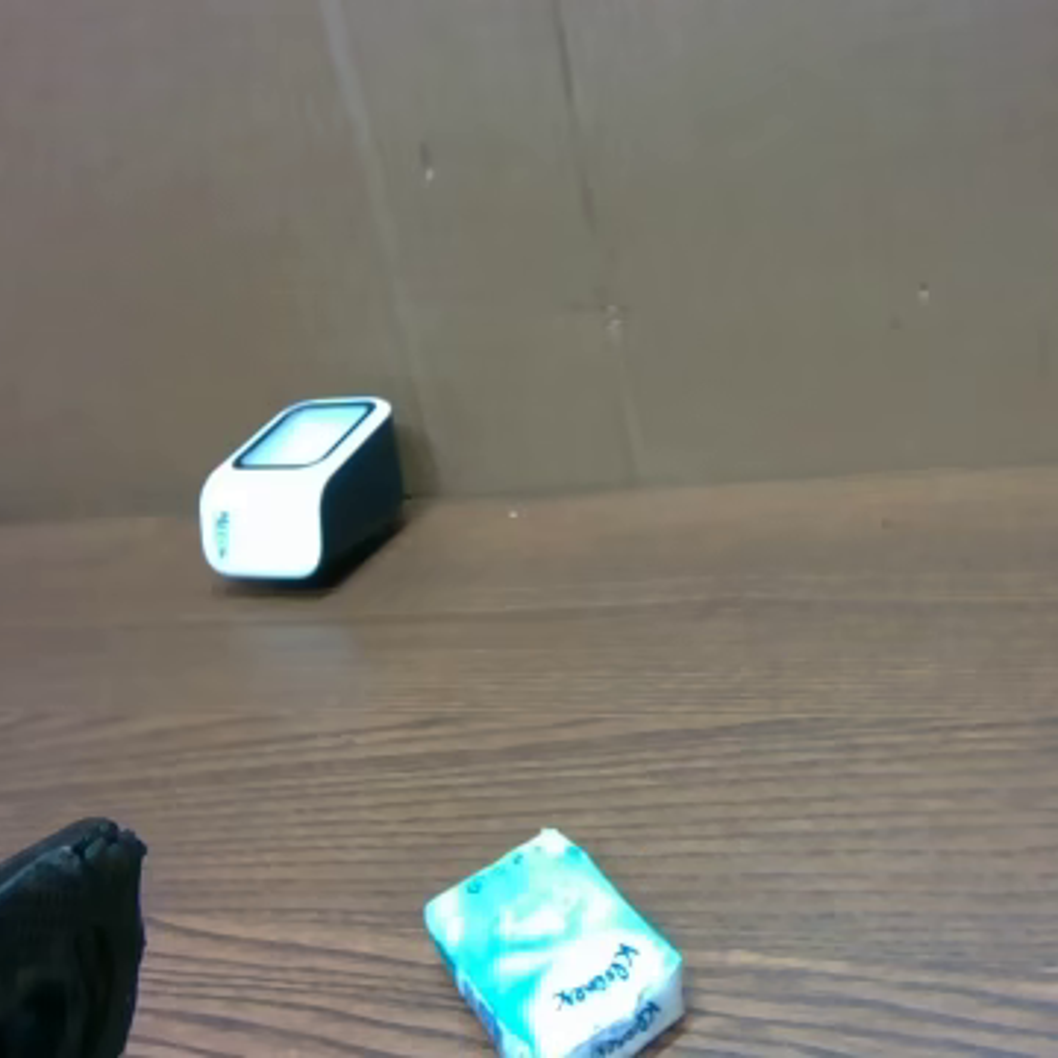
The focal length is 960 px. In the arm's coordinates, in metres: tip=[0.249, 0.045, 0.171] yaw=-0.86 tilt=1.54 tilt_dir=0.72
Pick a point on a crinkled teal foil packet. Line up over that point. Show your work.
Crinkled teal foil packet: at (565, 968)
Going straight down, the gripper lands: below the picture
Error right in the picture ≈ -0.046 m
Error up in the picture ≈ 0.119 m
Picture right, in the arm's axes = (cos(yaw), sin(yaw)) = (cos(-0.86), sin(-0.86)) = (0.652, -0.758)
Picture up, in the arm's axes = (-sin(yaw), cos(yaw)) = (0.758, 0.652)
Move = error right * picture right + error up * picture up = -0.046 * (0.652, -0.758) + 0.119 * (0.758, 0.652) = (0.060, 0.112) m
Goal = tip + move = (0.249, 0.045) + (0.060, 0.112) = (0.309, 0.157) m
Distance to move = sqrt(0.060^2 + 0.112^2) = 0.127 m
Lined up before the move (within 0.02 m)? 0.127 >= 0.02, so no
